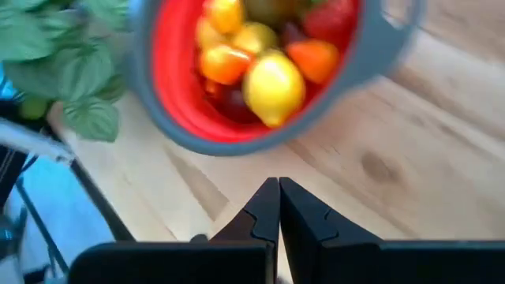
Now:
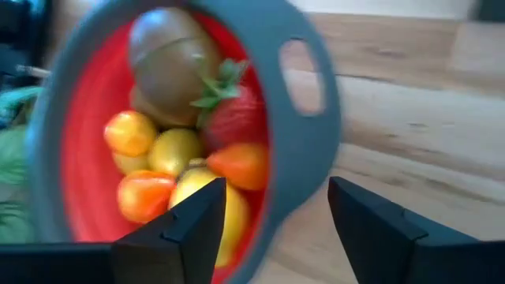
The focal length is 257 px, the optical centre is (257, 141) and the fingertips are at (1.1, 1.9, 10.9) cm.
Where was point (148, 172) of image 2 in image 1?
[231, 48]
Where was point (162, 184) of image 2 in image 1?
[242, 58]
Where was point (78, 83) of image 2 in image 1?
out of view
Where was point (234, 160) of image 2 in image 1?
[312, 52]
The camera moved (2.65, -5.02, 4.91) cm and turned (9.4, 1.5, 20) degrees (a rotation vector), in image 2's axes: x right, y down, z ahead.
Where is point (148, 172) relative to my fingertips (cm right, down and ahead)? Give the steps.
Match in image 1: (231, 48)
Lens distortion: small
Without the rotation = (231, 48) rotated by (-9.4, -1.5, -20) degrees = (203, 107)
Disparity in y = 107 − 172 = -65 px
Pixels from centre = 107 − 141 = -34 px
Depth = (focal length × move down − pixels from centre × move ahead) / disparity = (257 × (-5.02) − (-34) × 4.91) / (-65) = (-1290.14 − (-166.94)) / (-65) = -1123.2 / (-65) = 17.3 cm
Right of the camera = (x − centre x) × depth / focal length = (148 − 257) × 17.3 / 257 = -7.3 cm
Down from the camera = (y − centre y) × depth / focal length = (172 − 141) × 17.3 / 257 = 2.1 cm
From the fingertips = (right, down, depth) − fingertips = (-7.3, 2.1, 17.3) − (1.1, 1.9, 10.9) = (-8.4, 0.2, 6.4) cm
Between the fingers? no
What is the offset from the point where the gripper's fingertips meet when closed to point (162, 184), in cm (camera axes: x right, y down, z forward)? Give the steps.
Match in image 1: (242, 58)
Lens distortion: small
Without the rotation = (242, 58) rotated by (-9.4, -1.5, -20) degrees = (217, 112)
Disparity in y = 112 − 184 = -72 px
Pixels from centre = 112 − 141 = -29 px
Depth = (focal length × move down − pixels from centre × move ahead) / disparity = (257 × (-5.02) − (-29) × 4.91) / (-72) = (-1290.14 − (-142.39)) / (-72) = -1147.75 / (-72) = 15.9 cm
Right of the camera = (x − centre x) × depth / focal length = (162 − 257) × 15.9 / 257 = -5.9 cm
Down from the camera = (y − centre y) × depth / focal length = (184 − 141) × 15.9 / 257 = 2.7 cm
From the fingertips = (right, down, depth) − fingertips = (-5.9, 2.7, 15.9) − (1.1, 1.9, 10.9) = (-7.0, 0.8, 5.0) cm
Between the fingers? no
